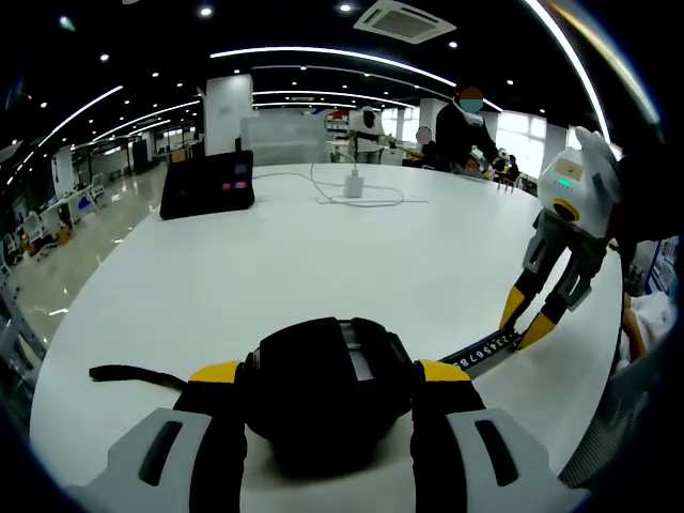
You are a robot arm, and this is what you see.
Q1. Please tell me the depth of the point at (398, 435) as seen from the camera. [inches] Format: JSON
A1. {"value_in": 4.5}

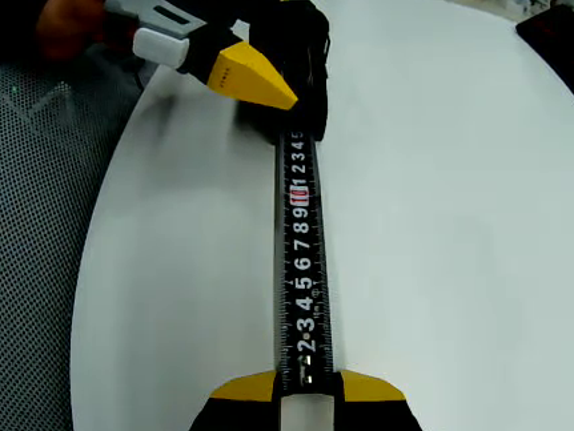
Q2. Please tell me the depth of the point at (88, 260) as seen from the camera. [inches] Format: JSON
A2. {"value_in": 6.5}

